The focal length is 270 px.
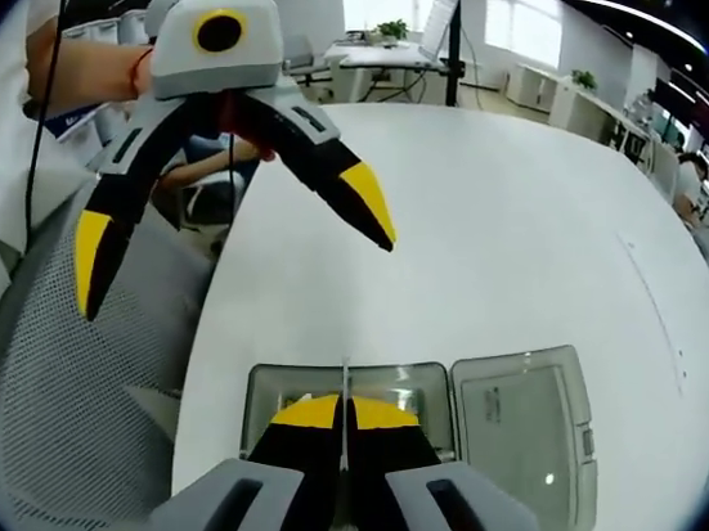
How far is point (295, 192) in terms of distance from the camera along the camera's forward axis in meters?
0.338

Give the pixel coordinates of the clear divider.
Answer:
(345,379)

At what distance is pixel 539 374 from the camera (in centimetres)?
15.1

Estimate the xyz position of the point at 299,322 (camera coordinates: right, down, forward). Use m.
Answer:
(-0.046, 0.047, 0.219)

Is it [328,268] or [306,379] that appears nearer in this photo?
[306,379]

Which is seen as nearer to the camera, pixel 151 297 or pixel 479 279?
pixel 151 297

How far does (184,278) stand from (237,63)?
20.2 cm

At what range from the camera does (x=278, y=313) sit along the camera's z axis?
0.225m

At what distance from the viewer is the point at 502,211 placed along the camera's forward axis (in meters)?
0.307

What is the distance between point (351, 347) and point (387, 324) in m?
0.035

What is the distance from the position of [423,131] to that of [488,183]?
187 millimetres

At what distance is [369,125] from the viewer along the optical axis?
0.483 metres

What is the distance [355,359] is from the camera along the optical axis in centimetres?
19.6

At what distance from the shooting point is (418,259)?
259mm

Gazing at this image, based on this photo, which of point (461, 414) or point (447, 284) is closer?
point (461, 414)

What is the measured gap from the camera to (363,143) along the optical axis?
0.427m

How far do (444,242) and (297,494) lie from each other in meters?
0.263

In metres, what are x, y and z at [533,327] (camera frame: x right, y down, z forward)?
(0.163, 0.054, 0.204)
